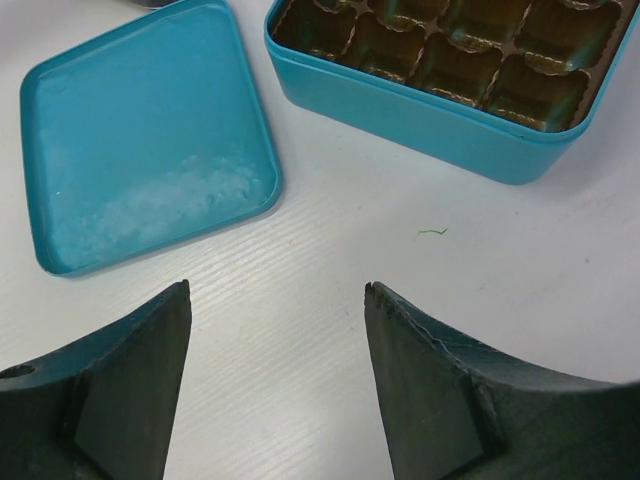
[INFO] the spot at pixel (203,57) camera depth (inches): 12.6
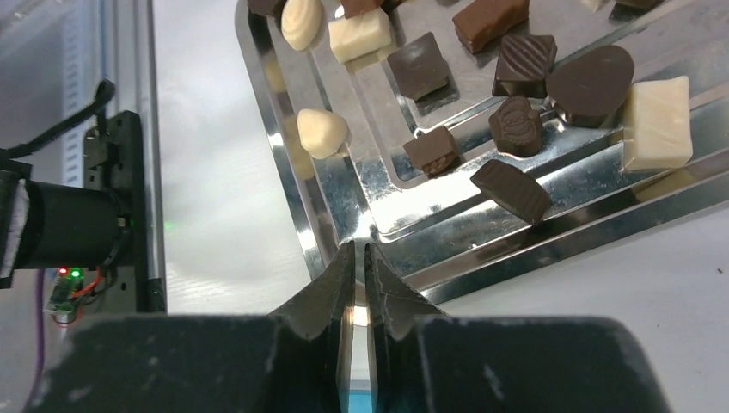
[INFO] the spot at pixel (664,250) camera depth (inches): 6.1
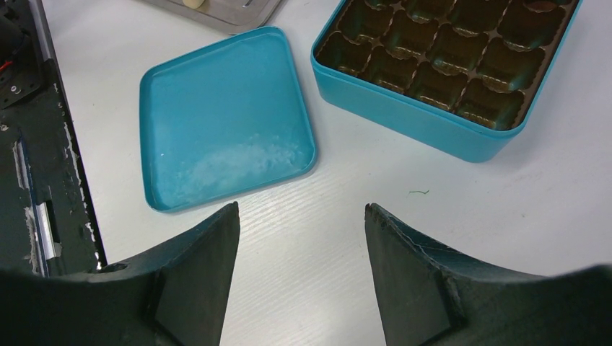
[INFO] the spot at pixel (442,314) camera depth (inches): 2.6
